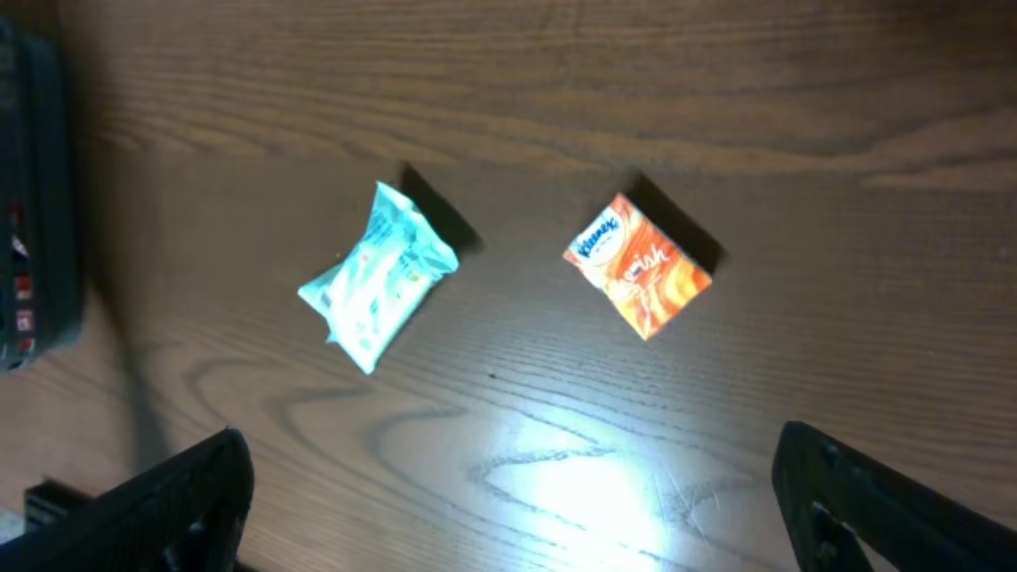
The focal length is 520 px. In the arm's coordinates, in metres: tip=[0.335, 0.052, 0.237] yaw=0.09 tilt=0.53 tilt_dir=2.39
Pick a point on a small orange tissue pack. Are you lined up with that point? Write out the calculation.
Small orange tissue pack: pixel (630, 261)
Going straight down, the gripper lands at: (643, 329)
Offset right in the picture ≈ -0.007 m
Offset up in the picture ≈ 0.040 m
Picture right, in the arm's axes = (cos(yaw), sin(yaw)) = (cos(0.09), sin(0.09)) = (0.996, 0.090)
Picture up, in the arm's axes = (-sin(yaw), cos(yaw)) = (-0.090, 0.996)
Move = offset right × picture right + offset up × picture up = -0.007 × (0.996, 0.090) + 0.040 × (-0.090, 0.996) = (-0.011, 0.039) m
Target = tip + move = (0.335, 0.052) + (-0.011, 0.039) = (0.324, 0.091) m
Length of the move = √((-0.011)² + 0.039²) = 0.041 m
Lined up (within 0.02 m)? 0.041 ≥ 0.02, so no
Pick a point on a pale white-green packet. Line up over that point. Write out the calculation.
Pale white-green packet: pixel (369, 293)
Going straight down, the gripper lands at: (643, 329)
Offset right in the picture ≈ -0.189 m
Offset up in the picture ≈ 0.016 m
Picture right, in the arm's axes = (cos(yaw), sin(yaw)) = (cos(0.09), sin(0.09)) = (0.996, 0.090)
Picture up, in the arm's axes = (-sin(yaw), cos(yaw)) = (-0.090, 0.996)
Move = offset right × picture right + offset up × picture up = -0.189 × (0.996, 0.090) + 0.016 × (-0.090, 0.996) = (-0.190, -0.001) m
Target = tip + move = (0.335, 0.052) + (-0.190, -0.001) = (0.145, 0.051) m
Length of the move = √((-0.190)² + (-0.001)²) = 0.190 m
Lined up before moving (within 0.02 m)? 0.190 ≥ 0.02, so no
